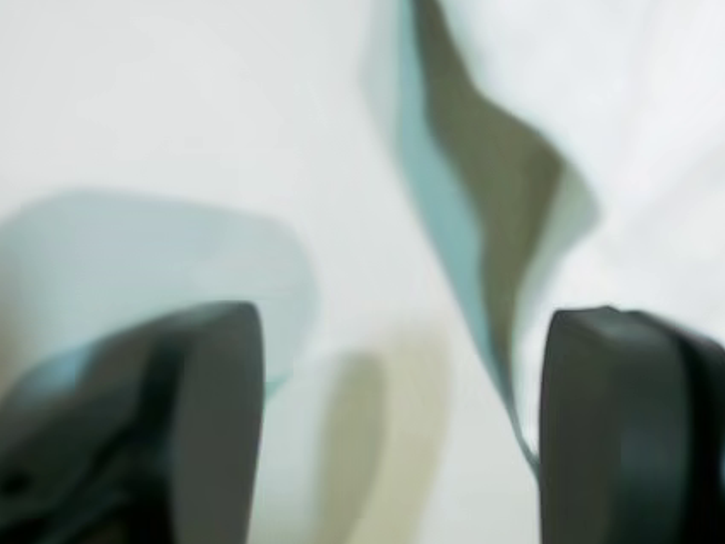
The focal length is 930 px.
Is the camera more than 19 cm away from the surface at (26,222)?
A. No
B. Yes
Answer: A
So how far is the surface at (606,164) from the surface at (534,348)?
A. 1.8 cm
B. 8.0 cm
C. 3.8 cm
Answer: C
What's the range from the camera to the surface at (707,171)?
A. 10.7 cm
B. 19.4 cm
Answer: B
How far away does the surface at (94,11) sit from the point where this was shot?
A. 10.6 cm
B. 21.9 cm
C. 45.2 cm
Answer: A
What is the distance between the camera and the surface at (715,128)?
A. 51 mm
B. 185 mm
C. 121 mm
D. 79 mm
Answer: B
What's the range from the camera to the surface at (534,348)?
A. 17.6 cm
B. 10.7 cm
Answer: A
